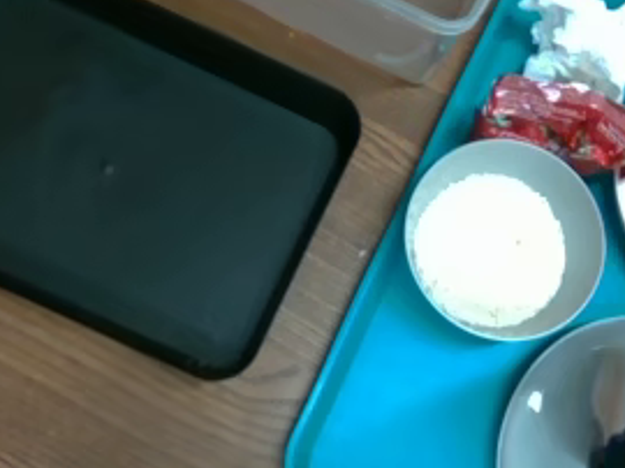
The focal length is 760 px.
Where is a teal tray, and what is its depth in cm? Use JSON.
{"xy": [390, 459], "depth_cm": 45.1}
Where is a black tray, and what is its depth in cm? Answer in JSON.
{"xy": [54, 135], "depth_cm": 45.7}
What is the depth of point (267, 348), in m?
0.455
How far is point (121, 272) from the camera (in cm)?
44.9
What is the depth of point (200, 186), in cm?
46.4
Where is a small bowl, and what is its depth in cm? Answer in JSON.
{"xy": [508, 158], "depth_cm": 45.9}
